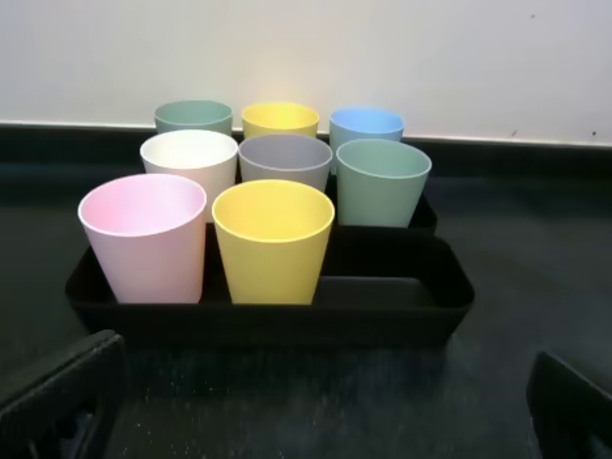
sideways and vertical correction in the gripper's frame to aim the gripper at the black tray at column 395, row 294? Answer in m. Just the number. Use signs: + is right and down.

0.058, 0.120

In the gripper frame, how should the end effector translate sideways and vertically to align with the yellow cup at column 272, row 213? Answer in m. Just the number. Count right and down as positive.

-0.036, 0.044

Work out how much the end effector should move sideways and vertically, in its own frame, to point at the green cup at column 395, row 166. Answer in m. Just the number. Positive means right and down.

0.061, 0.041

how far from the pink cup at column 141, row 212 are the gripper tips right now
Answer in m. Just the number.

0.229

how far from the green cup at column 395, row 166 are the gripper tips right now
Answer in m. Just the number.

0.310

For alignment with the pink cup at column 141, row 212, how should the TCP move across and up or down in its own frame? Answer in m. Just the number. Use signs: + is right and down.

-0.125, 0.041

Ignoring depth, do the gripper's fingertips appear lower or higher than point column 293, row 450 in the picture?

higher

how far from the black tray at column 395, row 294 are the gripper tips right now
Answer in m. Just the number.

0.253

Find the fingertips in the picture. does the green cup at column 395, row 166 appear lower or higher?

higher

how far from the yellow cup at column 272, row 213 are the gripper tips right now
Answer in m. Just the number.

0.205

